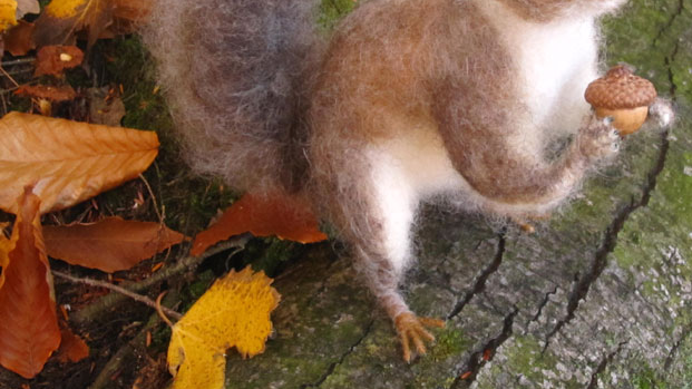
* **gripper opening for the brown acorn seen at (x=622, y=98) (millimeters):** 17
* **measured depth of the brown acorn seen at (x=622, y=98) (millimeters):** 337
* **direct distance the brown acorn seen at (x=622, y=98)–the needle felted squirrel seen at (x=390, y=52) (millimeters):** 66
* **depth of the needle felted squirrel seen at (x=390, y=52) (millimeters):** 359
